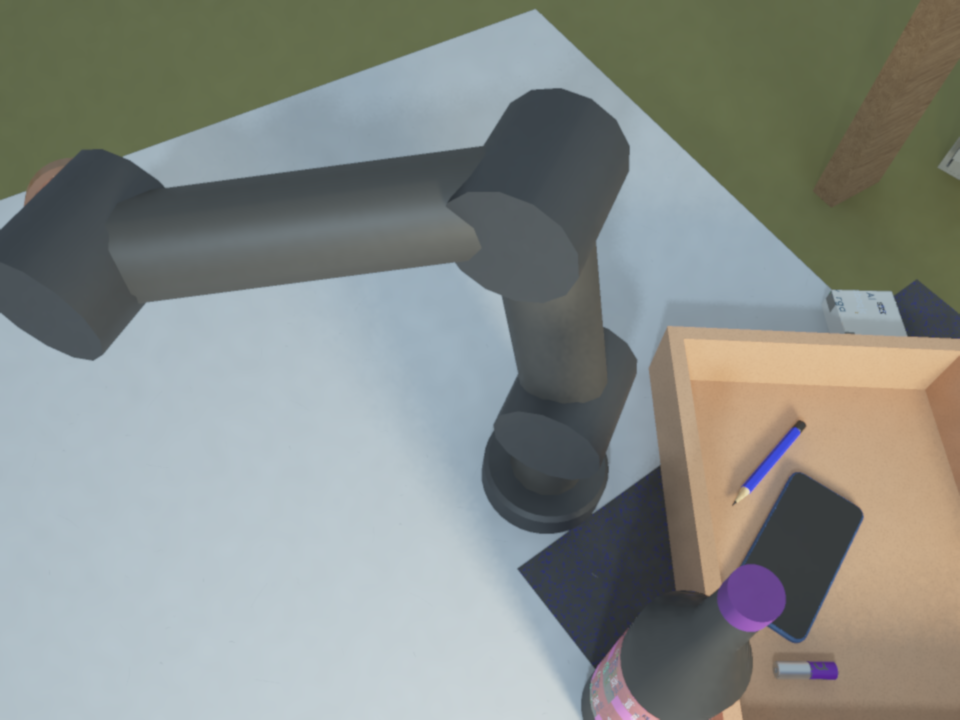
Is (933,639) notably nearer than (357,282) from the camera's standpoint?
Yes

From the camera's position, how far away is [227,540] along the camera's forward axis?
0.739 m

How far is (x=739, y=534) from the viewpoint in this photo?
773 mm

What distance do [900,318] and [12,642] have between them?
0.883 meters

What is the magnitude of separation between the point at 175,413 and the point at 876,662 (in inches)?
25.97

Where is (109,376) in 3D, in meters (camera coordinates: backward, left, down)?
(-0.817, 0.356, 0.016)

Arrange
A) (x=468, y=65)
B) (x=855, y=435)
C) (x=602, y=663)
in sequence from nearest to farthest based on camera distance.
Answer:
(x=602, y=663) → (x=855, y=435) → (x=468, y=65)

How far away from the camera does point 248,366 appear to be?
835mm

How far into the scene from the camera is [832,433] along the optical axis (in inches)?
33.00

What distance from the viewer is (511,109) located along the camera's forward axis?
0.511m

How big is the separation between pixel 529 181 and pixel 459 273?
463mm

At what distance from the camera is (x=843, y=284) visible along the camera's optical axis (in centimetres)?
210.0

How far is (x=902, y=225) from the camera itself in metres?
2.224

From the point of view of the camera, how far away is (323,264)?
0.492 m

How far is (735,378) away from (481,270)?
439 mm

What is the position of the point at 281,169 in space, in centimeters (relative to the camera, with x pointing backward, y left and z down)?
(-98.0, 22.8, -21.9)

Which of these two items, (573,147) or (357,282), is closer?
(573,147)
